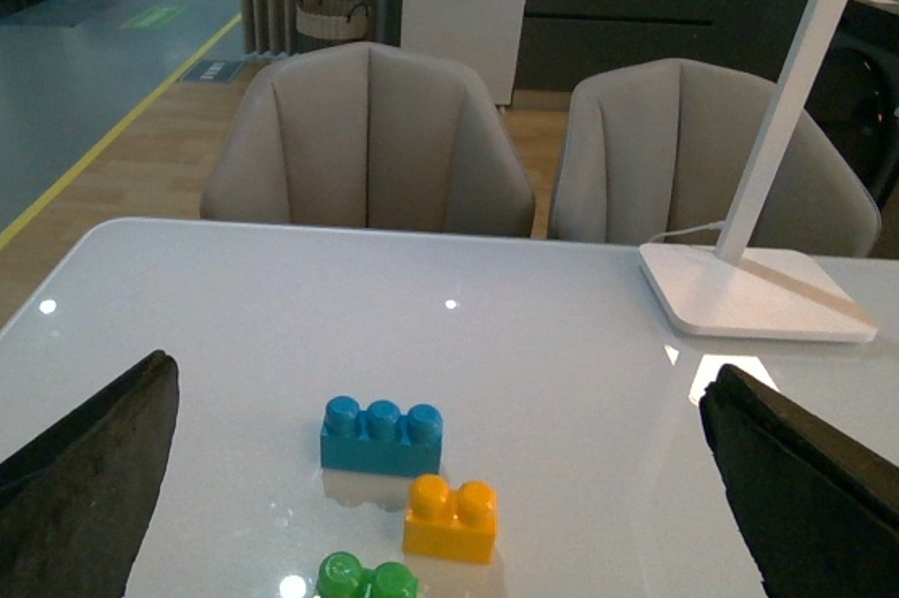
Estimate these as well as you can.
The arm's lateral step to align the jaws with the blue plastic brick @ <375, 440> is 11 millimeters left.
